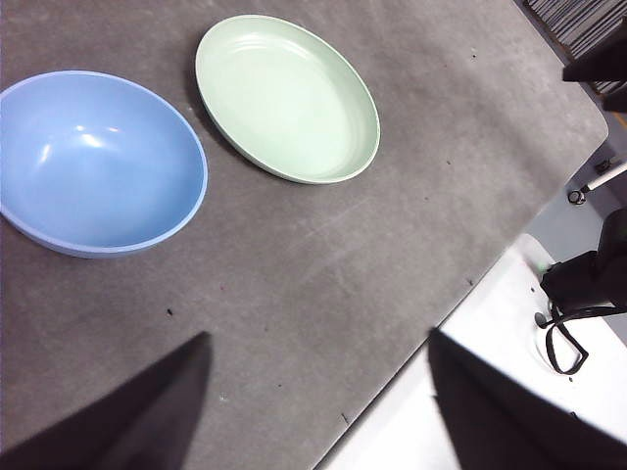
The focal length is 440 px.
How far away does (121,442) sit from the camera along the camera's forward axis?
0.255 feet

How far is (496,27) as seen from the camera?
803mm

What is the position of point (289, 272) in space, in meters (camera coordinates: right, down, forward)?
(-0.027, 0.032, 0.385)

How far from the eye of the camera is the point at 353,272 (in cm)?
41.9

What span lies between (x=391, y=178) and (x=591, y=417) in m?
0.344

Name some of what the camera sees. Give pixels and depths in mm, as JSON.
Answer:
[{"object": "green plate", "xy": [287, 95], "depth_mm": 470}, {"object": "blue bowl", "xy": [97, 162], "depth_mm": 334}]

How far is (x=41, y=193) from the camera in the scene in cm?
30.5

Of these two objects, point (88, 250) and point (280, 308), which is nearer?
point (88, 250)

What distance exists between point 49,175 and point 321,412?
0.866 feet

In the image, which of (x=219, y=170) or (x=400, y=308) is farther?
(x=400, y=308)

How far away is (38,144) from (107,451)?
0.989ft

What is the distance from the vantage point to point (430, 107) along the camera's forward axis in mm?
597

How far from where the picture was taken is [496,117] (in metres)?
0.669

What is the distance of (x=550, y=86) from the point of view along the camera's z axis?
811mm

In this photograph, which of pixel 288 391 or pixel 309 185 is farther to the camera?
pixel 309 185

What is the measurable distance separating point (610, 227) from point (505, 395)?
480 millimetres

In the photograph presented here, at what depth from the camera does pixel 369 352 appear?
0.390m

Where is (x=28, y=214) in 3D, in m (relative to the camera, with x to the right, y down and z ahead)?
(-0.189, -0.013, 0.289)
